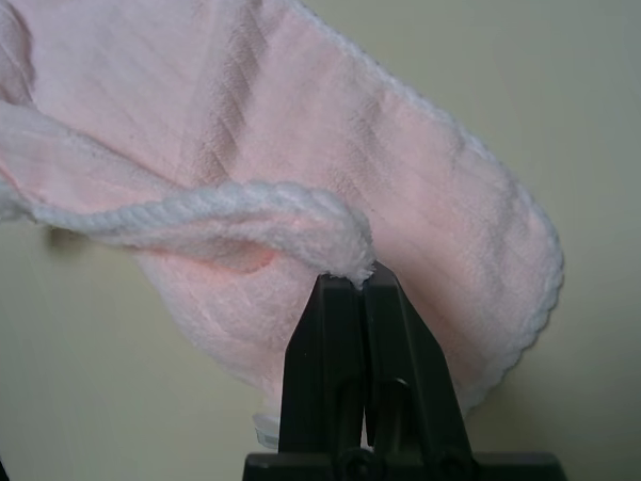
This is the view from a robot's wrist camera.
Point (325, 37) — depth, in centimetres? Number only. 21.2
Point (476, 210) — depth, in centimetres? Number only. 17.4
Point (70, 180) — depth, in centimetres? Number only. 17.4
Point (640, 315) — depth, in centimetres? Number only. 15.6
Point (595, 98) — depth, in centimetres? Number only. 17.8
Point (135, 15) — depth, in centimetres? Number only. 24.5
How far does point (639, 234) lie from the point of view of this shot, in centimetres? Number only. 16.3
